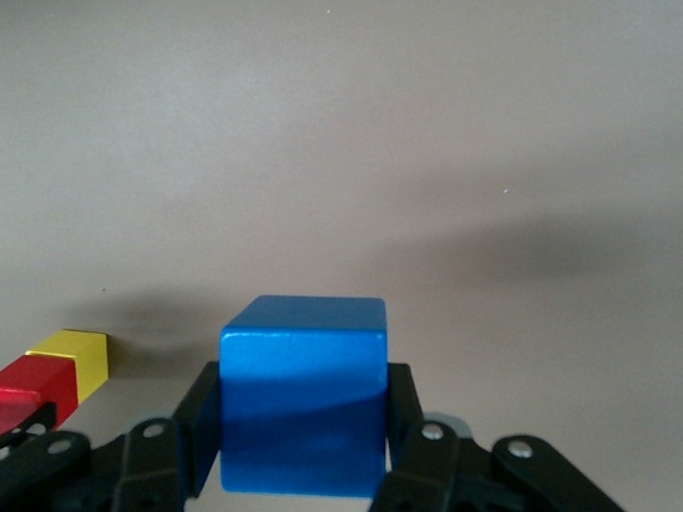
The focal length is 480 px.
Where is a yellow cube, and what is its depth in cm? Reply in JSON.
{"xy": [75, 355], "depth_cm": 43.0}
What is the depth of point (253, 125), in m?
0.424
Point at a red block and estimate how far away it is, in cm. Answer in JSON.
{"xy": [19, 401], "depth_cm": 37.7}
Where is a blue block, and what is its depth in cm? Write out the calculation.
Location: (303, 393)
Edge pixels: (219, 393), (385, 398)
Size in pixels = sqrt((385 - 219)**2 + (398 - 393)**2) = 166 px
Actual size ~ 4.8 cm
Distance from the camera = focal length * actual size / size in pixels = 480 * 4.8 / 166 = 13.9 cm
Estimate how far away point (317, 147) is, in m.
0.422
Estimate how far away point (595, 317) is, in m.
0.427
